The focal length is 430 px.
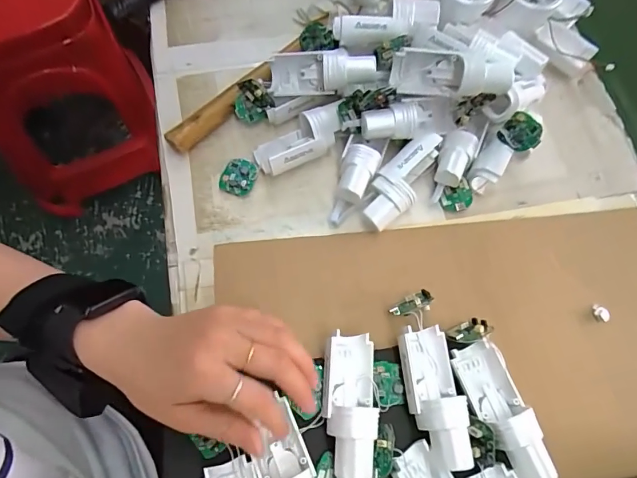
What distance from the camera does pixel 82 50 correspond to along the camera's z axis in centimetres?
76.2

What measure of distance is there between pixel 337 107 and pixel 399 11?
9.9cm

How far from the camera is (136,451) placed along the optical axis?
0.412 meters

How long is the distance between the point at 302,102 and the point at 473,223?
0.605 feet

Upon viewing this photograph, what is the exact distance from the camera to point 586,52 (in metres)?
0.429

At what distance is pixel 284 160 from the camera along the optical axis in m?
0.361

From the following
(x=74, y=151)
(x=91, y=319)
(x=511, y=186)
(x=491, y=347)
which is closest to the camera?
(x=91, y=319)

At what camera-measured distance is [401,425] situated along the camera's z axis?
11.94 inches

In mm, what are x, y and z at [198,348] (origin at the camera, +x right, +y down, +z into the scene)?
(-69, 63, 246)

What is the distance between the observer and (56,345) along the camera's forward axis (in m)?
0.279

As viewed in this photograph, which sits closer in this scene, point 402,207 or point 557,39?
point 402,207

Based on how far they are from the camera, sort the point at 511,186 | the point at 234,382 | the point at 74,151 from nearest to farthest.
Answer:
the point at 234,382
the point at 511,186
the point at 74,151

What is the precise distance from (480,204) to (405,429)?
0.669 ft

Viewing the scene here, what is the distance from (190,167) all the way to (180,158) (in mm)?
12

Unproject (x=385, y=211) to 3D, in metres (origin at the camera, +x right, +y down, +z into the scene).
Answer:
(0.055, -0.022, 0.353)

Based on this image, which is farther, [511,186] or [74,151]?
[74,151]

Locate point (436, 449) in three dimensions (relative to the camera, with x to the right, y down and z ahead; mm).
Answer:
(79, 141, 286)

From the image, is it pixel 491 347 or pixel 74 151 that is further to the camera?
pixel 74 151

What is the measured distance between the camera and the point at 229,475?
28.4 cm

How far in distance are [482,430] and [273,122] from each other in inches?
11.75

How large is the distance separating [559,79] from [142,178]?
3.285 feet

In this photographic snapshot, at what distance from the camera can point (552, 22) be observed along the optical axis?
41.4cm

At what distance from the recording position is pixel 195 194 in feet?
1.223
